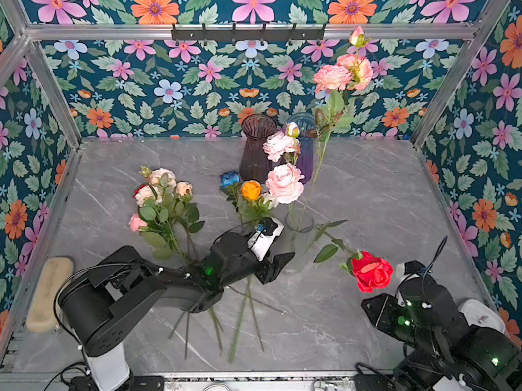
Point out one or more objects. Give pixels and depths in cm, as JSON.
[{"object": "black hook rail", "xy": [205, 34], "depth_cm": 93.6}]
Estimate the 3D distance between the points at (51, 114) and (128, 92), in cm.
25.4
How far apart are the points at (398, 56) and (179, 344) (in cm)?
96.3
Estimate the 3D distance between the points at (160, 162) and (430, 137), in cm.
90.1
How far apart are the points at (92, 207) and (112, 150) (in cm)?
23.3
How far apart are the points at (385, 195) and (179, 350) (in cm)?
72.9
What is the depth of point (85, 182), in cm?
111.1
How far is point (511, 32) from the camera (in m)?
0.866
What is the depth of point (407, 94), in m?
1.128
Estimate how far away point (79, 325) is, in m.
0.469
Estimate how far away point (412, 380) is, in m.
0.646
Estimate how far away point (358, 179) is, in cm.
112.4
